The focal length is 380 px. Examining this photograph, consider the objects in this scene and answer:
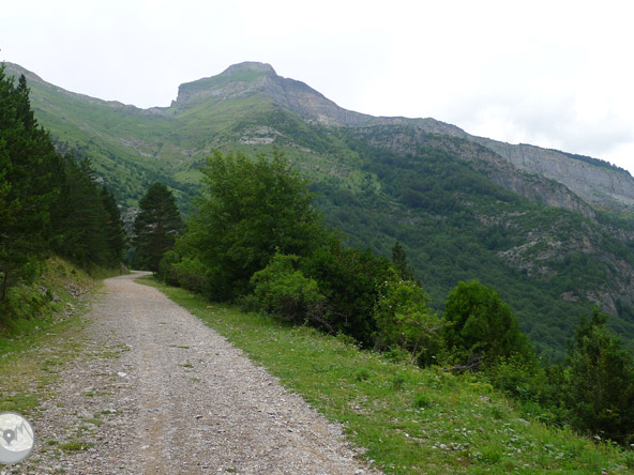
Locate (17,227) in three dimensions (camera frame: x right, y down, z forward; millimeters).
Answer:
(-13869, -471, 17920)

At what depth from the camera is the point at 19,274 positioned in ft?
53.7

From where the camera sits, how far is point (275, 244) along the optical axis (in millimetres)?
30175

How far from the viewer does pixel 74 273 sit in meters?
38.9

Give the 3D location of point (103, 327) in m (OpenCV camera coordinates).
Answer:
(-10.89, 4.62, 19.66)

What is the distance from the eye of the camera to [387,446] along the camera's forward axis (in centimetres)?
729

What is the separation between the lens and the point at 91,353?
46.7 ft

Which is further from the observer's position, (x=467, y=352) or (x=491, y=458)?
(x=467, y=352)

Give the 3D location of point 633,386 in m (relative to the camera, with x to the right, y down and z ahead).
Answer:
(10.88, 5.14, 12.99)

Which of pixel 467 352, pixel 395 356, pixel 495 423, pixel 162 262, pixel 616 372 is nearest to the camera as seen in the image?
pixel 495 423

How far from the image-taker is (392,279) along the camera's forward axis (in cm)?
2510

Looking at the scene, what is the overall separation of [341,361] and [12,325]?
1417 cm

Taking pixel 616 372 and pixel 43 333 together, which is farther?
pixel 43 333

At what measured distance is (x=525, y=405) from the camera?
11.6 meters

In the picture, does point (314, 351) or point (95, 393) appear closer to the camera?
point (95, 393)

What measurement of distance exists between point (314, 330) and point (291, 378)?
32.1 feet

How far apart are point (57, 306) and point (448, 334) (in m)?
25.9

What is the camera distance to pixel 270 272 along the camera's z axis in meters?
26.1

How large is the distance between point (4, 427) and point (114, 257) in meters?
68.9

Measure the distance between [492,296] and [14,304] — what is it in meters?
30.2

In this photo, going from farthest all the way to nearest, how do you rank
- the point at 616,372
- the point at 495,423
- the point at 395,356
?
the point at 395,356 → the point at 616,372 → the point at 495,423

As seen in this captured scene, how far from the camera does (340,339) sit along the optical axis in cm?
2098

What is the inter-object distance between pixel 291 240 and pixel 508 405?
20.9 metres
